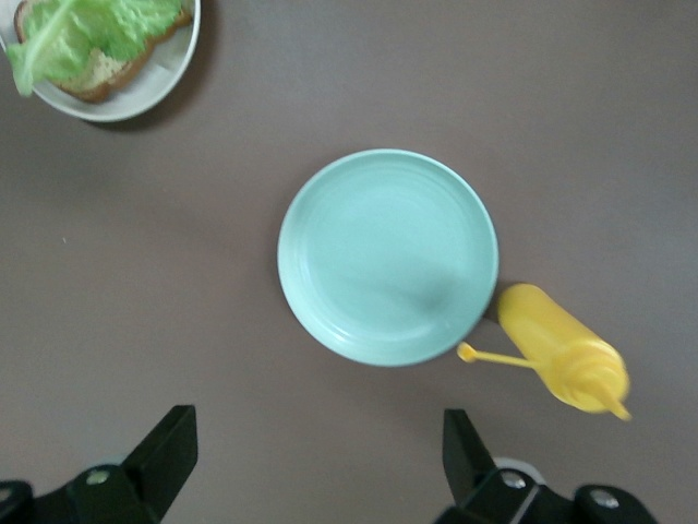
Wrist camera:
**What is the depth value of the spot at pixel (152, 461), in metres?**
0.116 metres

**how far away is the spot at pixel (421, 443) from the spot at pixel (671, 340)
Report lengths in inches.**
10.1 inches

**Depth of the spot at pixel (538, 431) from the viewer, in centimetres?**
42.1 centimetres

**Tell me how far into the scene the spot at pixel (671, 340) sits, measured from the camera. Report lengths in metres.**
0.387 metres

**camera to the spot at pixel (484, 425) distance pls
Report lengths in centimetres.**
42.8 centimetres

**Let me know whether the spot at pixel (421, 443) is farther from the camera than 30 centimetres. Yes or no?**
Yes

